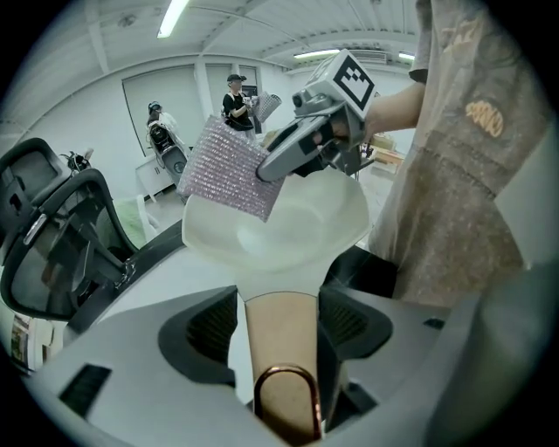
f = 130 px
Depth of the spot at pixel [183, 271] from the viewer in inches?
8.8 inches
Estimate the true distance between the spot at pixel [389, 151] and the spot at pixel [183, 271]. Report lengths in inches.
122.3 inches
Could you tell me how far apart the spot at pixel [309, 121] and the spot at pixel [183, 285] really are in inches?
13.0 inches
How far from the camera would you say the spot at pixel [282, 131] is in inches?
6.8 inches
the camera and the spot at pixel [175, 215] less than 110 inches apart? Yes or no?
Yes
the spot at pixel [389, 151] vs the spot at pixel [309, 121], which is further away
The spot at pixel [389, 151]
